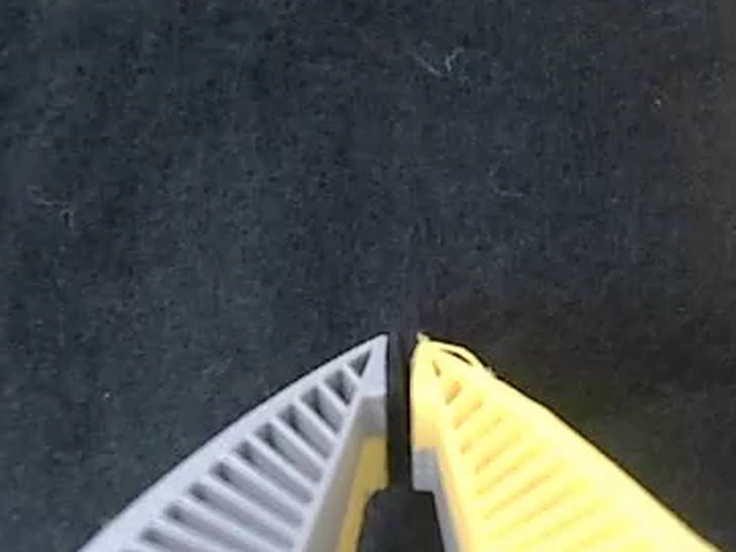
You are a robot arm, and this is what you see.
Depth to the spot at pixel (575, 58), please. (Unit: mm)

Depth: 134 mm.

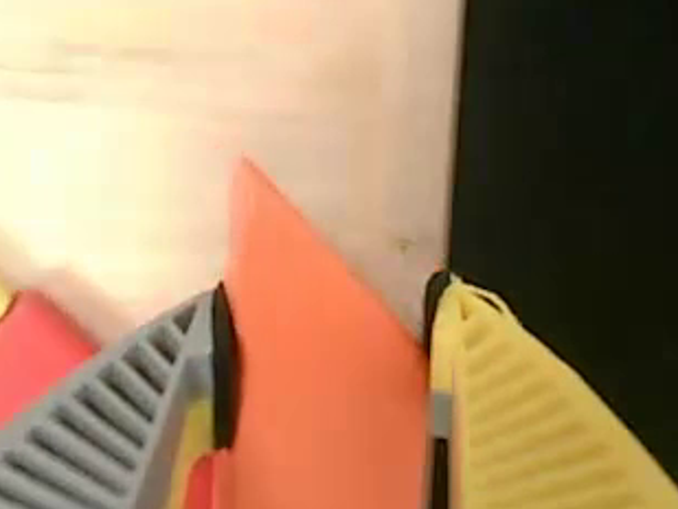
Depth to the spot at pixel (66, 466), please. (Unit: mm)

Depth: 96 mm.

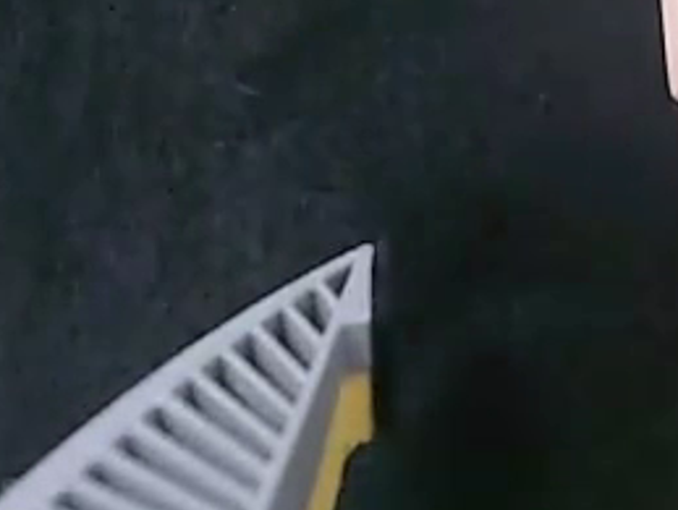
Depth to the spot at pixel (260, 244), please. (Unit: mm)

Depth: 138 mm.

